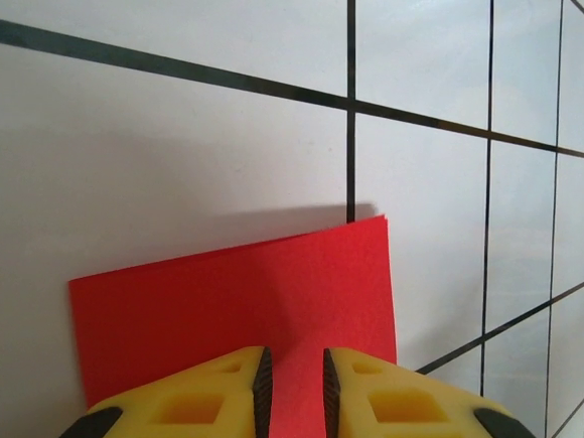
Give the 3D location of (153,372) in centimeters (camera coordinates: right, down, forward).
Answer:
(-3.0, 3.3, 8.4)

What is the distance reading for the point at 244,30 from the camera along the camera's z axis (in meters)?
0.098

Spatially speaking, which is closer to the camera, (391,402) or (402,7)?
(391,402)

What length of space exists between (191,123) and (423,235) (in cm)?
10.3

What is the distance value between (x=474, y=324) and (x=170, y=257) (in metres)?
0.158

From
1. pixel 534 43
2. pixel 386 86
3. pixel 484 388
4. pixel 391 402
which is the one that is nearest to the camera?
pixel 391 402

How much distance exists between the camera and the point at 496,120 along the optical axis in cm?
19.4

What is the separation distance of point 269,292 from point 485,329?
0.144 m

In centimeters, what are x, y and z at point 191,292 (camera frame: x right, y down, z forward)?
(-2.2, 1.6, 8.9)

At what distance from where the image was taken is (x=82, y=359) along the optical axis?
7.6cm

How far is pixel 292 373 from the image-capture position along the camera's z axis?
109 mm

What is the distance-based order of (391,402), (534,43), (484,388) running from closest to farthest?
(391,402), (484,388), (534,43)

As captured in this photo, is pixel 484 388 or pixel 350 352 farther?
pixel 484 388

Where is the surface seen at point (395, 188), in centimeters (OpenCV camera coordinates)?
(3.7, -1.1, 14.2)

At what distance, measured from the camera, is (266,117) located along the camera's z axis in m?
0.104

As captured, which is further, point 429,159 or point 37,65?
point 429,159

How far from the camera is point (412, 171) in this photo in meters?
0.148

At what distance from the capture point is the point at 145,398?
0.067 m

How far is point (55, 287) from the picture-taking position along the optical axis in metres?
0.074

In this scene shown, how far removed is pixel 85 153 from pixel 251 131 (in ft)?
0.130

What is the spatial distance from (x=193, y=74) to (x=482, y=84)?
0.147 m

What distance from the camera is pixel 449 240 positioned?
0.169m

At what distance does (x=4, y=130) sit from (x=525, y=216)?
0.240 meters
